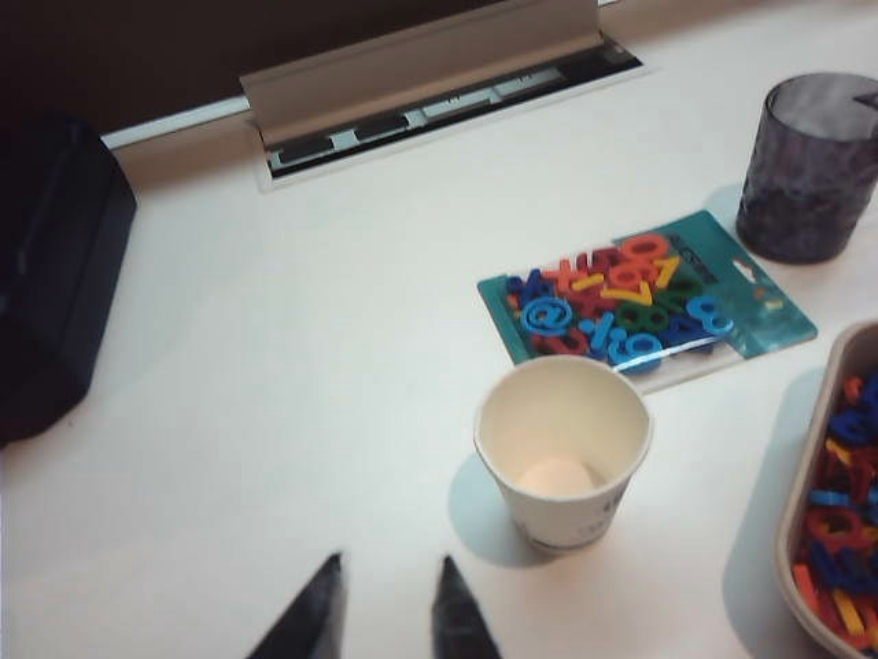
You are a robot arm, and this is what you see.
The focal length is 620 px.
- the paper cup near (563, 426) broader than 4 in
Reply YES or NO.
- NO.
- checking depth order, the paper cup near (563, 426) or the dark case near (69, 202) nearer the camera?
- The paper cup.
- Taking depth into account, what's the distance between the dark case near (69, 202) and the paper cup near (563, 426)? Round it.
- 0.39 m.
